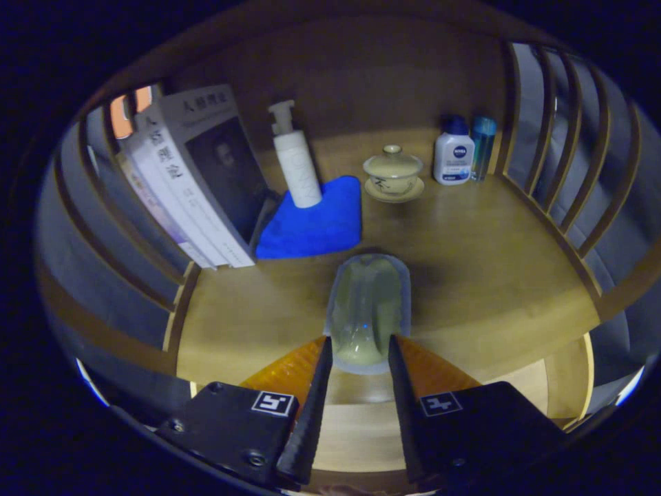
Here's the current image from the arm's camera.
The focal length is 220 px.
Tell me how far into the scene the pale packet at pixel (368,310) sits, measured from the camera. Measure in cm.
14.9 cm
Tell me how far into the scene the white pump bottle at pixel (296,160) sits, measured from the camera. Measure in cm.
27.1 cm
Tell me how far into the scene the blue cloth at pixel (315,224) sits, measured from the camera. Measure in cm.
27.4 cm
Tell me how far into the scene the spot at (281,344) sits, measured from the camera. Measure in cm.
19.3 cm
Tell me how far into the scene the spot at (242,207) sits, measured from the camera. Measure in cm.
26.3 cm
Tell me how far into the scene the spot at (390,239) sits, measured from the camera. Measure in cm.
25.6 cm
